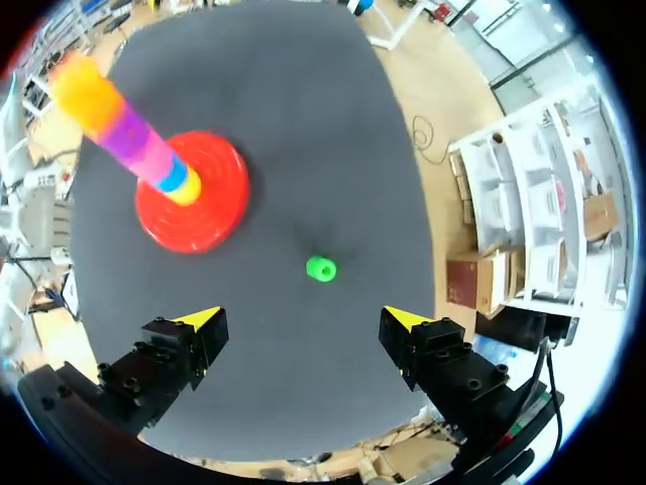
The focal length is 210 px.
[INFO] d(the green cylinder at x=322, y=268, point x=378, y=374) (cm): 23.5
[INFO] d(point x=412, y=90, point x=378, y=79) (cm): 141.1
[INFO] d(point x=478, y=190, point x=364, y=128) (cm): 140.5
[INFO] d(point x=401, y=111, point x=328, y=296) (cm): 36.2
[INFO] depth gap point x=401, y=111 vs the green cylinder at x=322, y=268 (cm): 9.3
